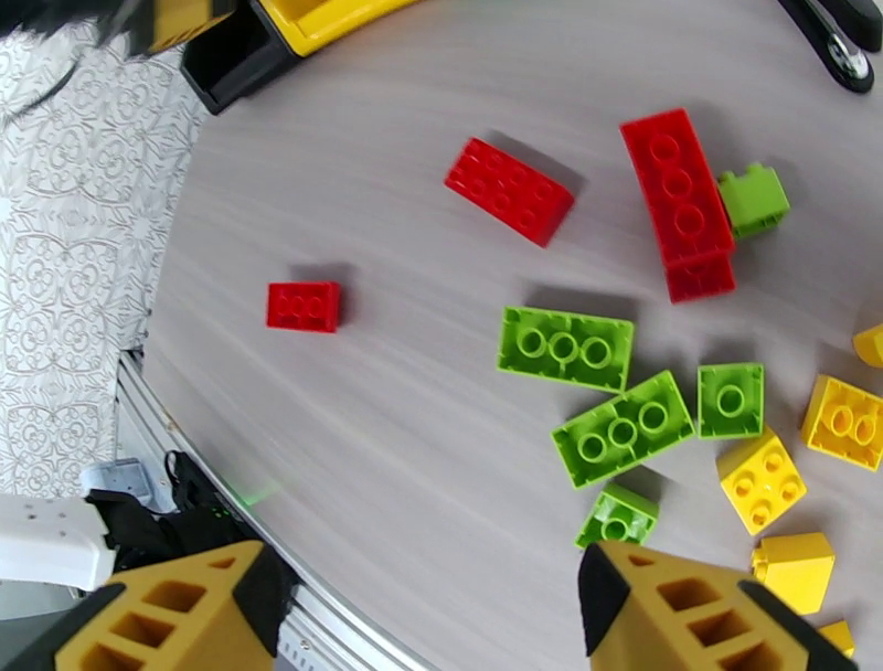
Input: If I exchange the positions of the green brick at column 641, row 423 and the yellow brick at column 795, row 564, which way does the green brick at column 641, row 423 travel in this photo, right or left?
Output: Right
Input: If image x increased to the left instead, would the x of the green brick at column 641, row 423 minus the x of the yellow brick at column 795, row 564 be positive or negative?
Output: Positive
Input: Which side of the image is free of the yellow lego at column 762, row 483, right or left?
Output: Left
